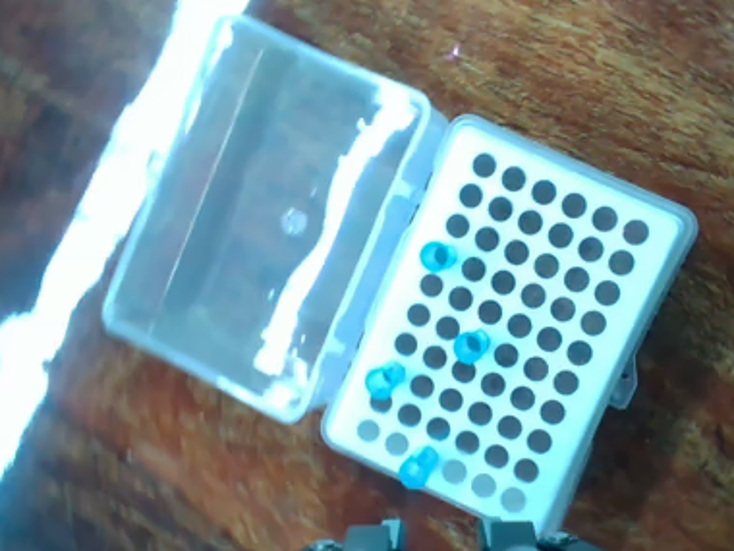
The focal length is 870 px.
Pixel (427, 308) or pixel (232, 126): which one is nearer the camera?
pixel (427, 308)
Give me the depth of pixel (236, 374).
35.1 cm
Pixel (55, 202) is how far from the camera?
36.2 cm
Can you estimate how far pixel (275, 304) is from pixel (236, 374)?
3.2 cm
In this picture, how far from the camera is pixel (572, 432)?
27.2 cm
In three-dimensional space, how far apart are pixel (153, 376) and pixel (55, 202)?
7.9 cm
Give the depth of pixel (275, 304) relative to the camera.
34.7 cm
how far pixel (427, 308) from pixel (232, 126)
12.0 cm
